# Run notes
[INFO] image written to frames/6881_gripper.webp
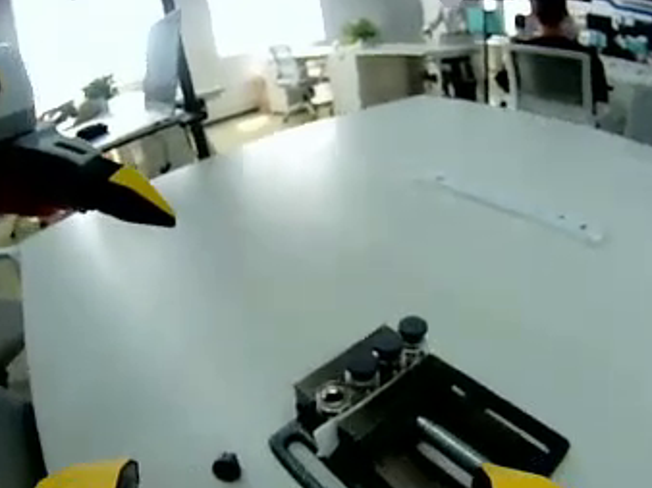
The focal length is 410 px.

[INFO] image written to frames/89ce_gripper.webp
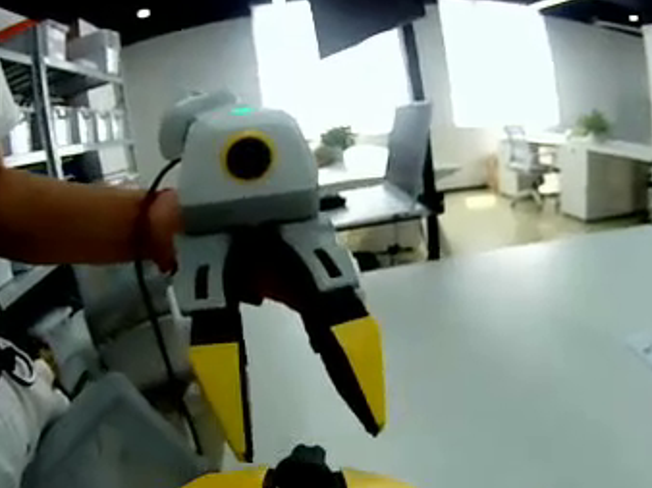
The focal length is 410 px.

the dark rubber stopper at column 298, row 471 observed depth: 11 cm
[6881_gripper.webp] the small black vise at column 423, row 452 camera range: 21 cm
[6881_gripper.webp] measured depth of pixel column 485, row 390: 26 cm
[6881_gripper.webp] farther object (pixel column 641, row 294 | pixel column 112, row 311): pixel column 112, row 311
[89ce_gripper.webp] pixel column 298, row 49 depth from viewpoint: 422 cm
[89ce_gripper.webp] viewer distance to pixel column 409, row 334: 62 cm
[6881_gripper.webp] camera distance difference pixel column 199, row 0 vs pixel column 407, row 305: 368 cm
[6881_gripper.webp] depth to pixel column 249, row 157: 82 cm
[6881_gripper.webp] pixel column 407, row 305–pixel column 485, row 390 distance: 12 cm
